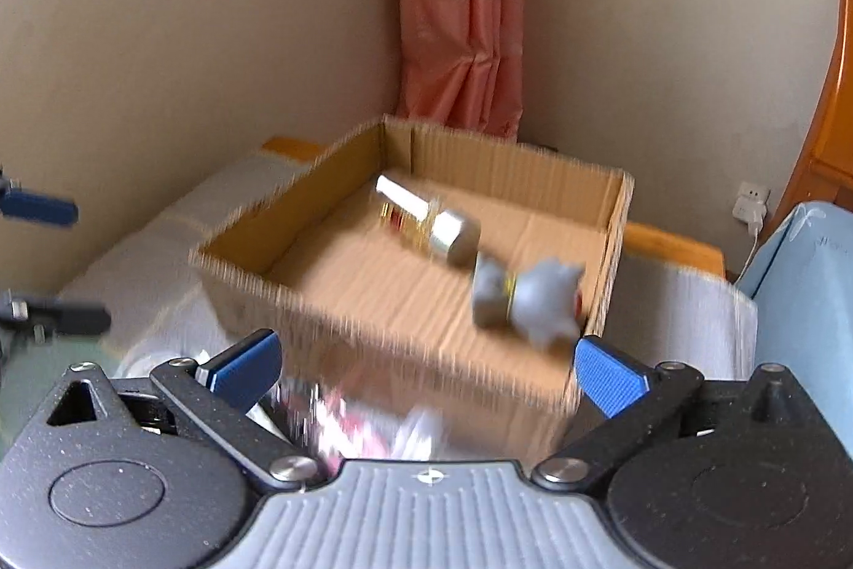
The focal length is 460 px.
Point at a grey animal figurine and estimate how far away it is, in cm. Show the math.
Pixel: (539, 301)
Edges: (471, 297), (580, 306)
Size in pixels = √((580 − 471)² + (306 − 297)²) = 109 px
Actual size ≈ 7.1 cm
Distance = focal length × actual size ÷ size in pixels = 460 × 7.1 ÷ 109 = 30.0 cm
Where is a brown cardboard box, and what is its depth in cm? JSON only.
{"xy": [399, 317], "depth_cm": 32.0}
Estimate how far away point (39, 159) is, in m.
0.333
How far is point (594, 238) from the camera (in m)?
0.399
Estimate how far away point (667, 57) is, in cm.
89.5
